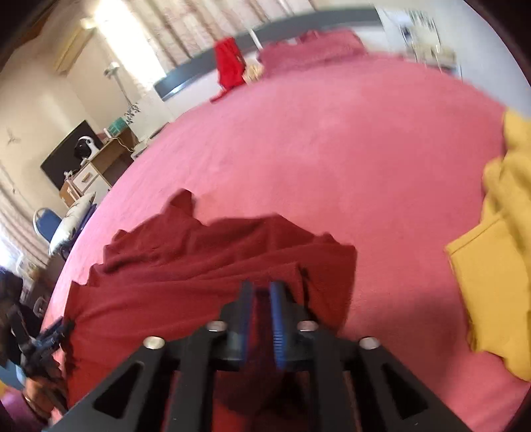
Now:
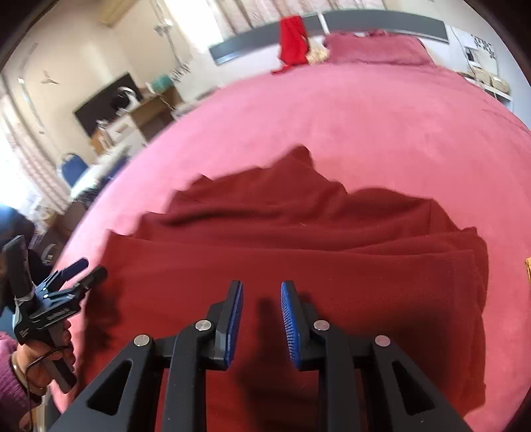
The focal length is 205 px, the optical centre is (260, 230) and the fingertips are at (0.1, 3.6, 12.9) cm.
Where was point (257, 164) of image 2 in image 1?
[158, 211]
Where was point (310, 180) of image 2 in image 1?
[178, 223]
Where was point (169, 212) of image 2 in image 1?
[105, 262]
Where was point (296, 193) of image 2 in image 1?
[169, 237]
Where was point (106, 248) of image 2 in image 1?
[70, 298]
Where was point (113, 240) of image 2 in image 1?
[74, 290]
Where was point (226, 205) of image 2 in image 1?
[131, 254]
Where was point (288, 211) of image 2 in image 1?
[163, 253]
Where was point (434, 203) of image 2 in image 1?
[277, 219]
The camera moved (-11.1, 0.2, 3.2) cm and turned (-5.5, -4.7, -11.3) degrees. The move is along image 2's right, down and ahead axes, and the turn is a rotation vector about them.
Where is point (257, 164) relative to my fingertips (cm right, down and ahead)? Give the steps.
Match in image 1: (158, 211)
Lens distortion: too large to triangulate
Depth ≈ 26.0 cm
Right of the camera ≈ -0.4 cm
Down from the camera ≈ -8.7 cm
Offset = (right, down, depth) - fingertips = (-0.4, -8.7, 26.0) - (0.1, 3.6, 12.9) = (-0.5, -12.3, 13.1) cm
Between the fingers? no
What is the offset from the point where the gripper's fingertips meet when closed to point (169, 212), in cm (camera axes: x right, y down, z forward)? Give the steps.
Match in image 1: (105, 262)
Lens distortion: too large to triangulate
Depth ≈ 22.4 cm
Right of the camera ≈ -10.8 cm
Down from the camera ≈ -2.2 cm
Offset = (right, down, depth) - fingertips = (-10.8, -2.2, 22.4) - (0.1, 3.6, 12.9) = (-10.9, -5.8, 9.5) cm
Between the fingers? no
